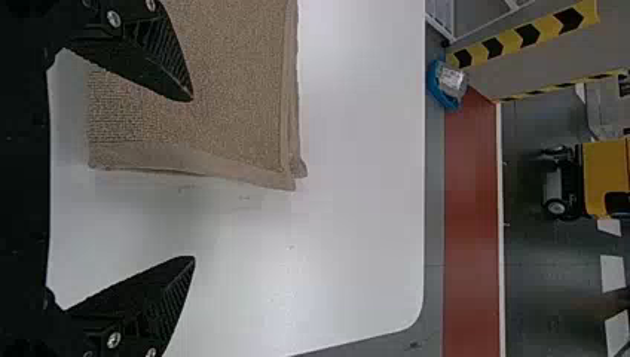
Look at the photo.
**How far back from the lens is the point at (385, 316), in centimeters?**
Approximately 37.3 centimeters.

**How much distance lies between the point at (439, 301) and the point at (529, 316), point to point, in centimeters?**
I'd say 159.7 centimeters.

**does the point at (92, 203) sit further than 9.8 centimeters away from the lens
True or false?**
True

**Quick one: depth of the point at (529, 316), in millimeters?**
Roughly 2865 millimeters from the viewpoint.

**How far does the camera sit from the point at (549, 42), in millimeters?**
The camera is 1830 millimeters from the point at (549, 42).

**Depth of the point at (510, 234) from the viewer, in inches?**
Roughly 108.1 inches from the viewpoint.

